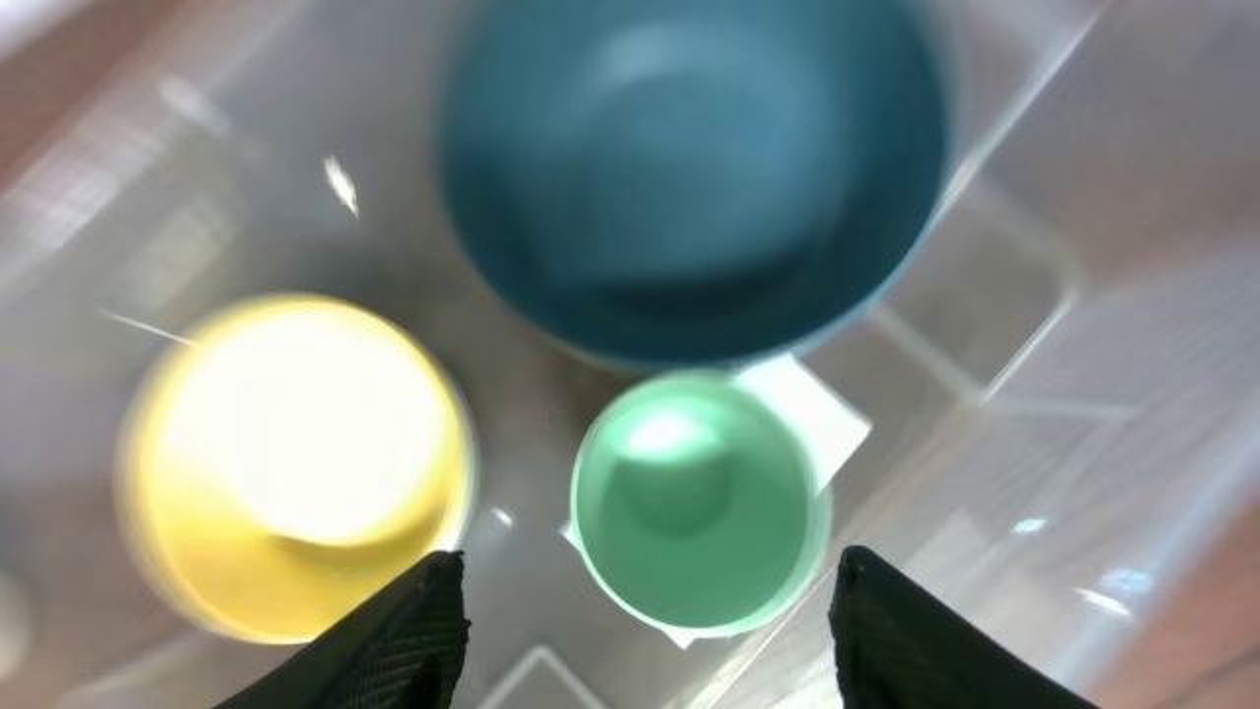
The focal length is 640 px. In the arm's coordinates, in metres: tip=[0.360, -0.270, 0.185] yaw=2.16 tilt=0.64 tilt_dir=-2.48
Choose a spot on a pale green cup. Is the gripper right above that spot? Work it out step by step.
Pale green cup: at (672, 511)
Spot straight below the gripper: (653, 514)
Gap right in the image ≈ 0.007 m
Gap up in the image ≈ 0.002 m
Image right, in the arm's axes = (cos(yaw), sin(yaw)) = (cos(2.16), sin(2.16)) = (-0.556, 0.831)
Image up, in the arm's axes = (-sin(yaw), cos(yaw)) = (-0.831, -0.556)
Move = gap right × image right + gap up × image up = 0.007 × (-0.556, 0.831) + 0.002 × (-0.831, -0.556) = (-0.006, 0.005) m
New position = tip + move = (0.360, -0.270) + (-0.006, 0.005) = (0.354, -0.265) m
Length of the move = √((-0.006)² + 0.005²) = 0.008 m
Lined up (within 0.02 m)? 0.008 < 0.02, so yes
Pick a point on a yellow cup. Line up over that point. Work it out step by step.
Yellow cup: at (300, 453)
Spot straight below the gripper: (653, 514)
Gap right in the image ≈ -0.152 m
Gap up in the image ≈ 0.022 m
Image right, in the arm's axes = (cos(yaw), sin(yaw)) = (cos(2.16), sin(2.16)) = (-0.556, 0.831)
Image up, in the arm's axes = (-sin(yaw), cos(yaw)) = (-0.831, -0.556)
Move = gap right × image right + gap up × image up = -0.152 × (-0.556, 0.831) + 0.022 × (-0.831, -0.556) = (0.066, -0.139) m
New position = tip + move = (0.360, -0.270) + (0.066, -0.139) = (0.426, -0.409) m
Length of the move = √(0.066² + (-0.139)²) = 0.154 m
Lined up before the move (within 0.02 m)? 0.154 ≥ 0.02, so no
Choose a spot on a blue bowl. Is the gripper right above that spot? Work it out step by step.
Blue bowl: at (697, 140)
Spot straight below the gripper: (653, 514)
Gap right in the image ≈ 0.018 m
Gap up in the image ≈ 0.157 m
Image right, in the arm's axes = (cos(yaw), sin(yaw)) = (cos(2.16), sin(2.16)) = (-0.556, 0.831)
Image up, in the arm's axes = (-sin(yaw), cos(yaw)) = (-0.831, -0.556)
Move = gap right × image right + gap up × image up = 0.018 × (-0.556, 0.831) + 0.157 × (-0.831, -0.556) = (-0.140, -0.072) m
New position = tip + move = (0.360, -0.270) + (-0.140, -0.072) = (0.220, -0.342) m
Length of the move = √((-0.140)² + (-0.072)²) = 0.157 m
Lined up (within 0.02 m)? 0.157 ≥ 0.02, so no
